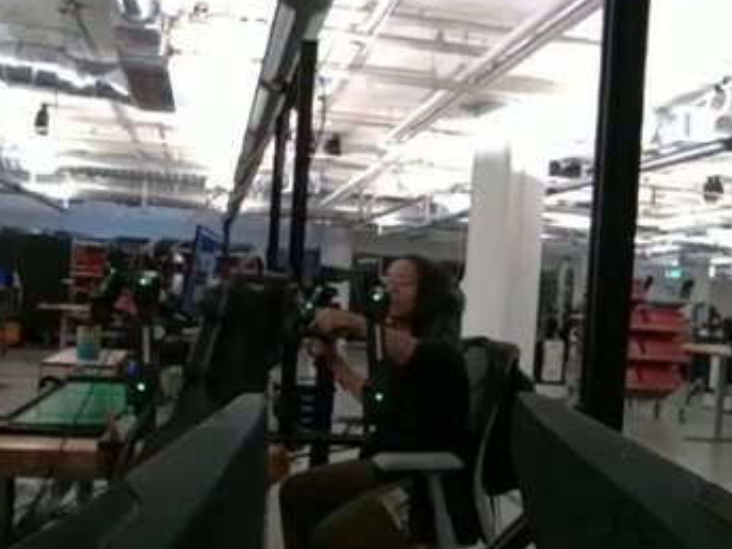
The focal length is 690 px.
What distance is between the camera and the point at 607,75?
70.5 cm

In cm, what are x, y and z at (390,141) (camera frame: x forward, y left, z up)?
(555.7, -18.5, 105.2)

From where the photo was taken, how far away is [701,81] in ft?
15.435

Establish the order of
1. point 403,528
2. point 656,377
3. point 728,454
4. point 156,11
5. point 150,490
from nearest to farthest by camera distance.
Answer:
point 150,490, point 403,528, point 156,11, point 728,454, point 656,377

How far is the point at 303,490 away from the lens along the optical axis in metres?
1.928

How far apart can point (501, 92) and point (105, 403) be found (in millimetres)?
3893

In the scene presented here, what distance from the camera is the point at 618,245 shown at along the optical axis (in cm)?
69.6

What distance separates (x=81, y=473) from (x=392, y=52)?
3802mm

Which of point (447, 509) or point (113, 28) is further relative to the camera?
point (113, 28)

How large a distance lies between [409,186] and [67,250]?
9.458ft

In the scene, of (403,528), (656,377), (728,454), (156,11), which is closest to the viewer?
(403,528)

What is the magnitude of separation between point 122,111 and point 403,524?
4787 millimetres

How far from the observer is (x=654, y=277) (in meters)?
5.849

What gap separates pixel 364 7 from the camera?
423.0 cm

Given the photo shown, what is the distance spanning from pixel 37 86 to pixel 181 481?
5715mm

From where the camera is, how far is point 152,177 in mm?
5711

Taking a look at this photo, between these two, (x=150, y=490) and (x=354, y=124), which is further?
(x=354, y=124)

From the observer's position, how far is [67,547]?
0.190 feet

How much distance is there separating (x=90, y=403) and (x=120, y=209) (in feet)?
13.368

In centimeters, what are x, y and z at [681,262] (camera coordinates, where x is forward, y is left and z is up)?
(582.3, -261.4, 9.1)

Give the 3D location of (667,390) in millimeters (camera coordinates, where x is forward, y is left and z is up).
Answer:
(5578, -2410, -936)

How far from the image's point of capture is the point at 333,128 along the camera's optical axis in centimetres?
573.0

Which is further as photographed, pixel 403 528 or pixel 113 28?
pixel 113 28
